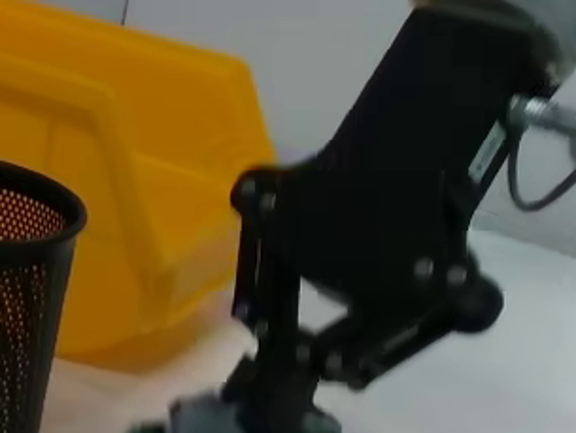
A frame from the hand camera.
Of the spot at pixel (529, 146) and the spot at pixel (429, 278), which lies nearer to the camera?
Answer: spot at pixel (429, 278)
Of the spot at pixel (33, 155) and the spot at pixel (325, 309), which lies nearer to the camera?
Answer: spot at pixel (33, 155)
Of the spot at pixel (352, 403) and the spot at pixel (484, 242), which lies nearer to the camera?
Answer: spot at pixel (352, 403)
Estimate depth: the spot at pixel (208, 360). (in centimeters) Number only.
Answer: 51.2
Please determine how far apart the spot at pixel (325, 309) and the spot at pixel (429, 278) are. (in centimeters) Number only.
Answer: 30.6
